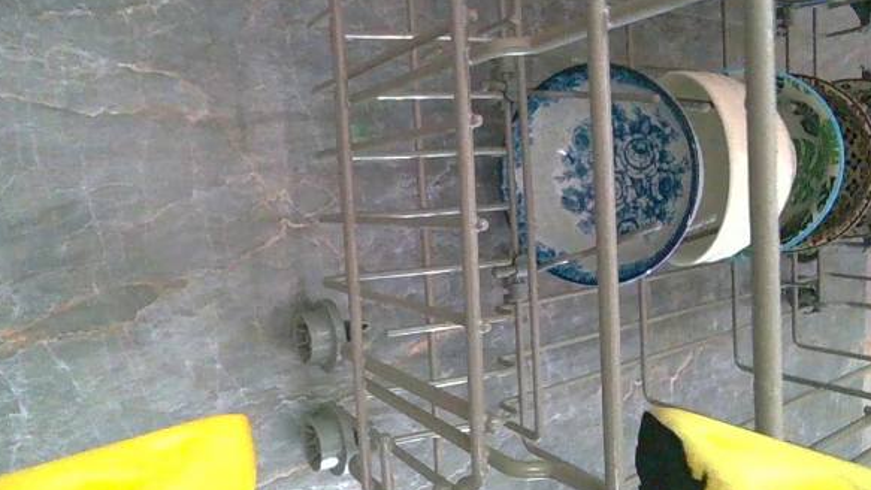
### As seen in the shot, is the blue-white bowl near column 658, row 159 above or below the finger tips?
above

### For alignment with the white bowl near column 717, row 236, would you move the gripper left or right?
right

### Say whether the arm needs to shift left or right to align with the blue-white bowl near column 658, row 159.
right

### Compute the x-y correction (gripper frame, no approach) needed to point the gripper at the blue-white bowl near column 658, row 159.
right: 0.116 metres / down: 0.036 metres

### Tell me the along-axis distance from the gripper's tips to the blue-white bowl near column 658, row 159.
0.237 metres

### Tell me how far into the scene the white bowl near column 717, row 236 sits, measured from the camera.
0.312 metres

